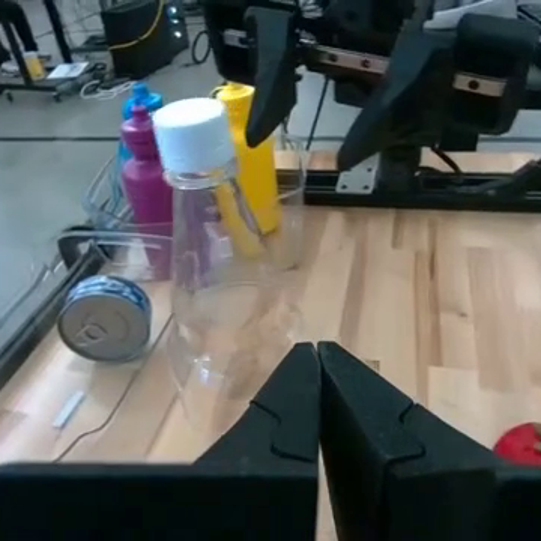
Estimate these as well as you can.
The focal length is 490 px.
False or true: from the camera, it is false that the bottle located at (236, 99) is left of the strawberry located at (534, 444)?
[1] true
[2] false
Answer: 2
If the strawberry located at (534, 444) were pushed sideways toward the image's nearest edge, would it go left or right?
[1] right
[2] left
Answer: 1
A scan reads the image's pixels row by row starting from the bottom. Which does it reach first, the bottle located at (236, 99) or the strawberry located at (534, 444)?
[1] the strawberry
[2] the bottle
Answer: 1
